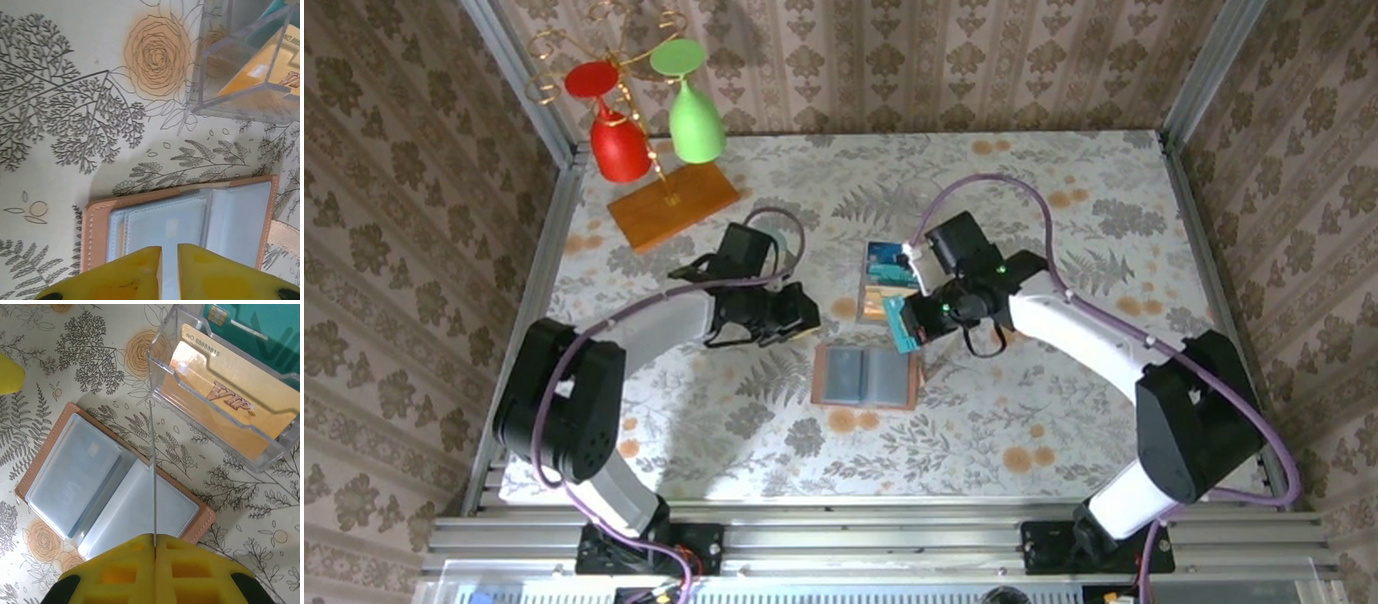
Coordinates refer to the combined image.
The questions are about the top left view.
**Question:** How much more depth does the point at (188, 73) have than the point at (57, 137)?
**Answer:** 0.033m

**Question:** What's the range from the camera to the point at (36, 274)?
**Answer:** 0.136m

**Question:** The point at (214, 256) and the point at (19, 76): which is further from the camera?
**Answer:** the point at (19, 76)

